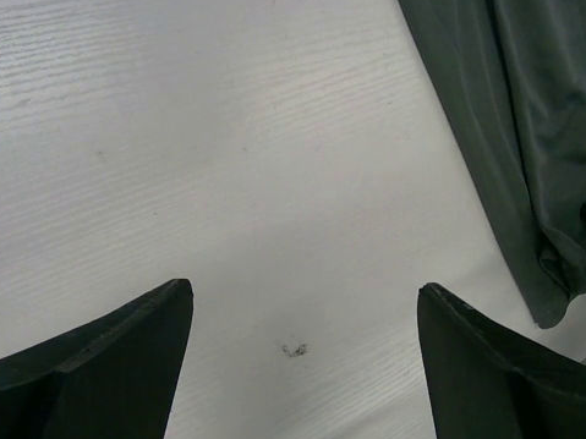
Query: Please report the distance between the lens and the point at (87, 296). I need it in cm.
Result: 25.5 cm
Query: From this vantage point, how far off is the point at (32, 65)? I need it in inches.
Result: 9.4 in
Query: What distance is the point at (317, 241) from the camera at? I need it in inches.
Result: 11.8 in
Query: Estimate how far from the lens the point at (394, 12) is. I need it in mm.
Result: 305 mm
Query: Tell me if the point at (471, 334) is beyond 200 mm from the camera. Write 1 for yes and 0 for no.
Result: 0
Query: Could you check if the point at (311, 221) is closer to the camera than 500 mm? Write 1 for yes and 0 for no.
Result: 1
